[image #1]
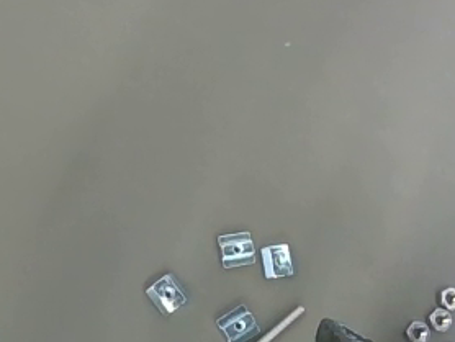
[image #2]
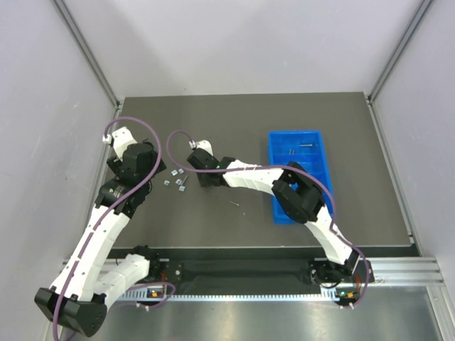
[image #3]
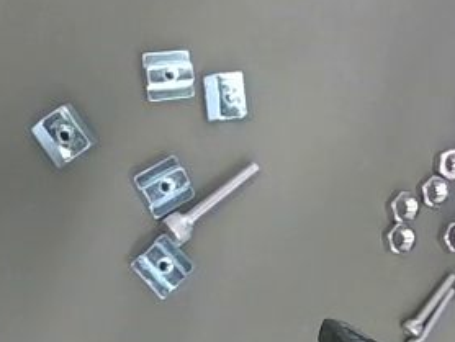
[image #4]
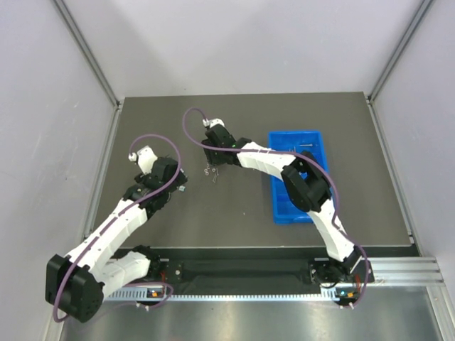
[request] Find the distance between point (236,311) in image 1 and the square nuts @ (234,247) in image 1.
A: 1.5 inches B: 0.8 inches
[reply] A
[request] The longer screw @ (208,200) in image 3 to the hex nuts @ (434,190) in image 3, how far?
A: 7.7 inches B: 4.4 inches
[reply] B
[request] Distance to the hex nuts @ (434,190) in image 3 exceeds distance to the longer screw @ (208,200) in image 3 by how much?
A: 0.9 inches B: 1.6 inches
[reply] B
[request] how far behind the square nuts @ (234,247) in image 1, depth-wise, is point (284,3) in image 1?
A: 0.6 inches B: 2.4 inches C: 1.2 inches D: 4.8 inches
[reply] B
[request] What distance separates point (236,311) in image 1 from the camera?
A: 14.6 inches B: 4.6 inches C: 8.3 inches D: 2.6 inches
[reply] A
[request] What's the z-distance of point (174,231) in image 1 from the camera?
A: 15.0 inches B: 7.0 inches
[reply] A
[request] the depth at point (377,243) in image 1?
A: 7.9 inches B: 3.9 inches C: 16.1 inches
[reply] C
